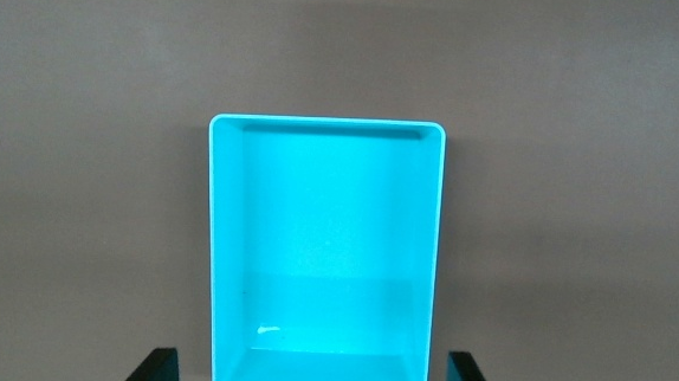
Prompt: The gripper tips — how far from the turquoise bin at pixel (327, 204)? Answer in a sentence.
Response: The distance separating the turquoise bin from the fingertips is 0.398 metres.

